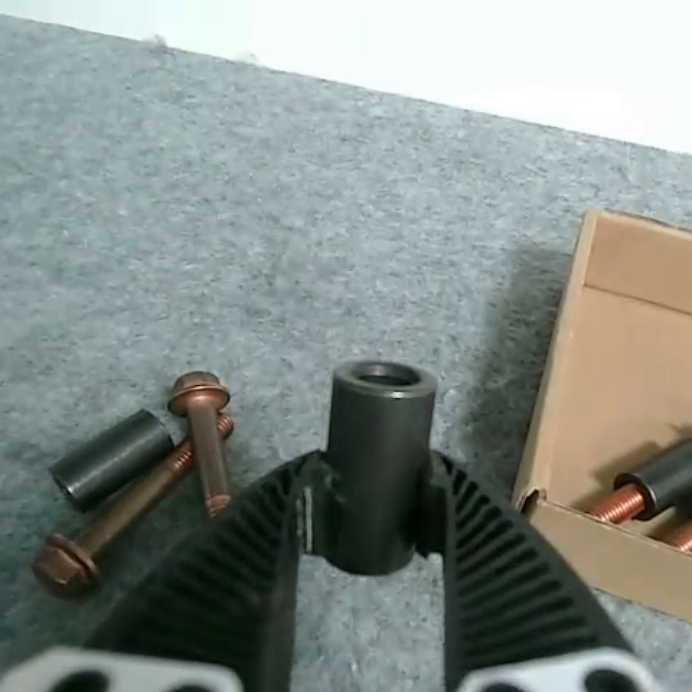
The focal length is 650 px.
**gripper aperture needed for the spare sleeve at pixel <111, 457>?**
The real width of the spare sleeve at pixel <111, 457> is roughly 2 cm.

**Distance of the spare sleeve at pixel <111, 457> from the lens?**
The z-distance from the camera to the spare sleeve at pixel <111, 457> is 20 cm.

